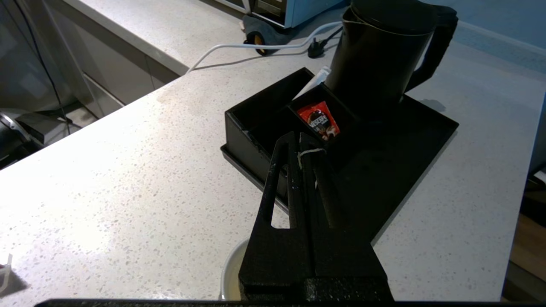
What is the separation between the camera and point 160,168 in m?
0.40

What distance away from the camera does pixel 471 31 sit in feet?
2.32

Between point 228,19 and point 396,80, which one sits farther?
point 228,19

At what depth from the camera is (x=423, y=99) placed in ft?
1.83

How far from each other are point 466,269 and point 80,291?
450 mm

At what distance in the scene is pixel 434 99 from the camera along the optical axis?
560 mm

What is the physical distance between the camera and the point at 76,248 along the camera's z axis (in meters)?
0.32

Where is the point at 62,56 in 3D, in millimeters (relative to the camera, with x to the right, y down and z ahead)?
(-944, -454, 1224)

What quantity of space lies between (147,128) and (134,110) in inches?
2.01

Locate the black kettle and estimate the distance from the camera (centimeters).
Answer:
(380,55), 36.6 centimeters

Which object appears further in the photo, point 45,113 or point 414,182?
point 45,113

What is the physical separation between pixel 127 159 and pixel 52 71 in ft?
4.53

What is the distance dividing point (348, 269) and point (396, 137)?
0.45 metres

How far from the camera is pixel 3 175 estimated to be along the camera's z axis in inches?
14.53

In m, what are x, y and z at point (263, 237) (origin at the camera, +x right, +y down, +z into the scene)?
(-0.003, 0.022, 0.079)

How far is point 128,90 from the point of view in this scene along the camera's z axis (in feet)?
3.05

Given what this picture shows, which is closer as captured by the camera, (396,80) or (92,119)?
(396,80)

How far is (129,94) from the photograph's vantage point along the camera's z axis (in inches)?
37.52
